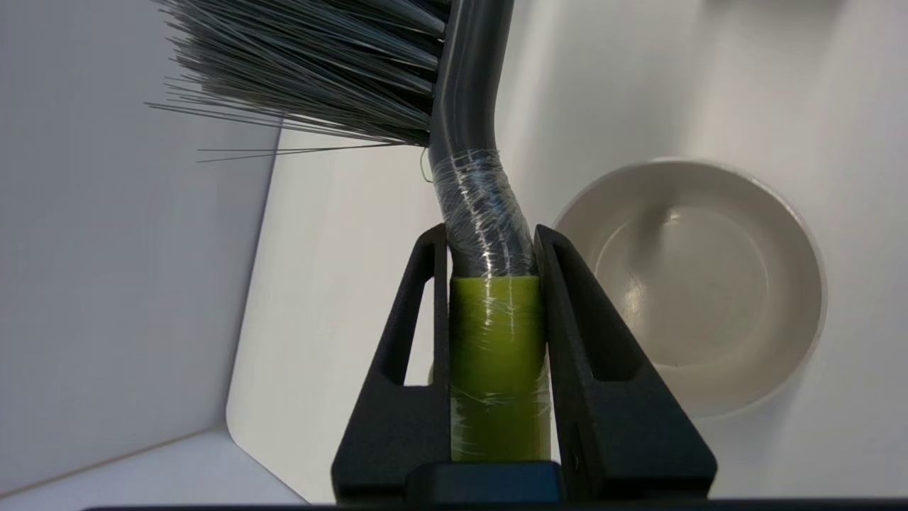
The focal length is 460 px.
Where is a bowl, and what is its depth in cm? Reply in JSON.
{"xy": [691, 242], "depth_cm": 23.7}
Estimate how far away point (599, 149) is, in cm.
26.9
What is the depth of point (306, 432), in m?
0.398
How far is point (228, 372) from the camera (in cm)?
44.8
